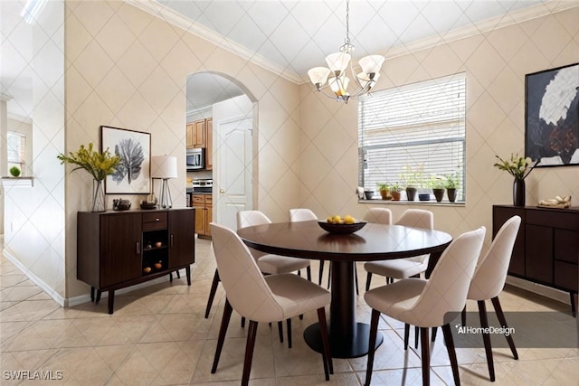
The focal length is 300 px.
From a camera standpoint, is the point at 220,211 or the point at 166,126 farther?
the point at 220,211

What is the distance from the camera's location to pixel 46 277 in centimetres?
284

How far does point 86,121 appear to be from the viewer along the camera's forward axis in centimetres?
254

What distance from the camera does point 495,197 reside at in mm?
3221

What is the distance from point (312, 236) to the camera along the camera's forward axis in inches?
73.6

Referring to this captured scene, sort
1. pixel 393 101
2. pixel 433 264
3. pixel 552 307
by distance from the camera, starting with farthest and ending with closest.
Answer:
pixel 393 101 > pixel 552 307 > pixel 433 264

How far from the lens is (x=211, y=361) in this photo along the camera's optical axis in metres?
1.75

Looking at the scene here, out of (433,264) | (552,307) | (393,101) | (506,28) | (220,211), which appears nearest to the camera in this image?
(433,264)

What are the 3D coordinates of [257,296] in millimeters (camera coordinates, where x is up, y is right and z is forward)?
(-489, -152, 1404)

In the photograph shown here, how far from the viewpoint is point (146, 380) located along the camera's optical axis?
5.16ft

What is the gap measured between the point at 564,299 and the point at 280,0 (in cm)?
383

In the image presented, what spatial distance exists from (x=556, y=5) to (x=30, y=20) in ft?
16.9

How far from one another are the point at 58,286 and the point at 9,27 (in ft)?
9.35

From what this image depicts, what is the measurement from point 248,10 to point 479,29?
2.53m

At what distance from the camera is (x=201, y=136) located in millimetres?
6125

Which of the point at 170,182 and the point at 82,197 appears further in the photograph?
the point at 170,182

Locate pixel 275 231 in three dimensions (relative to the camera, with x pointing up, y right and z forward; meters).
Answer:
(-0.27, -0.10, 2.03)

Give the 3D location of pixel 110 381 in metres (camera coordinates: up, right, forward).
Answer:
(-0.99, -0.94, 1.56)

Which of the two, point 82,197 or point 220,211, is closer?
point 82,197

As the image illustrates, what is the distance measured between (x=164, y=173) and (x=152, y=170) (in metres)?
0.15

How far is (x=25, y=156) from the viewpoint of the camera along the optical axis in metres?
5.30

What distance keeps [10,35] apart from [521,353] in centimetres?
552

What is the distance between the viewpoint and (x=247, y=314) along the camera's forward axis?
1.45 metres
